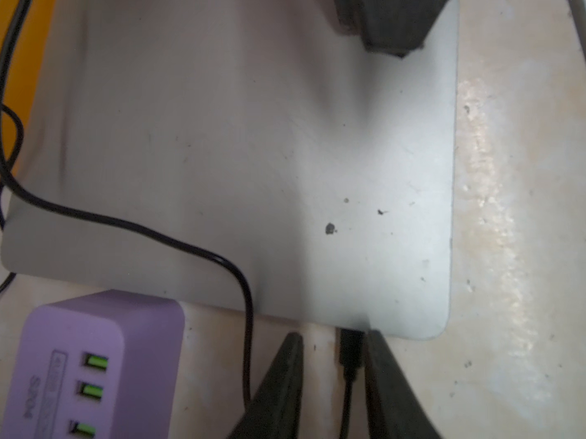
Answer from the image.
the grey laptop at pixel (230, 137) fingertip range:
3.4 inches.
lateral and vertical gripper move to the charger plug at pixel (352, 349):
Right 0.3 inches; down 0.4 inches.
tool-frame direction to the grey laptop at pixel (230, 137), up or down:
Up.
